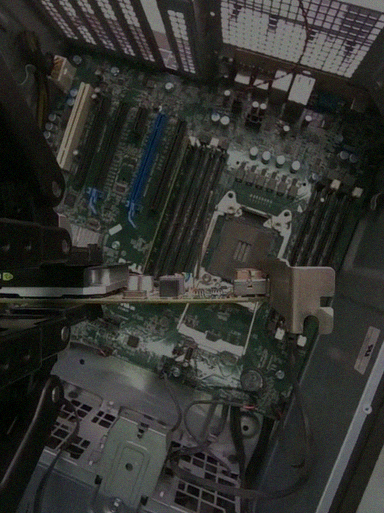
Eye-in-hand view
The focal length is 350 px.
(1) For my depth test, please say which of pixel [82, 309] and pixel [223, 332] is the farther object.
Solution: pixel [223, 332]
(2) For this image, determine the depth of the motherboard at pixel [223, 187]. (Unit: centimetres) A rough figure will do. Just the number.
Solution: 33
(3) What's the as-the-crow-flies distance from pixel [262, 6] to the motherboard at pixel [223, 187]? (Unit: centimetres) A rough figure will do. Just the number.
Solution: 14
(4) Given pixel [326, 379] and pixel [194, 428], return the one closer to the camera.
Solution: pixel [326, 379]
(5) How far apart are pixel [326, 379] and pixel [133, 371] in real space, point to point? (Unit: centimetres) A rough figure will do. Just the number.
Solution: 20
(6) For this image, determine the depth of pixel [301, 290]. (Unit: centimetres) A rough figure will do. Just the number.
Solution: 12
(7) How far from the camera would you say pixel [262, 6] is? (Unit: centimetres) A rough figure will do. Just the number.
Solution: 24
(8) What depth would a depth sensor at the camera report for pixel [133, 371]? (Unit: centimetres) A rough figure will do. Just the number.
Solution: 36
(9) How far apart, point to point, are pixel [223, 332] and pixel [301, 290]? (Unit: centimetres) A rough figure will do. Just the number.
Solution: 22
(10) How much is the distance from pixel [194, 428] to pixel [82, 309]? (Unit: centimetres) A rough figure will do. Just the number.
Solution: 27
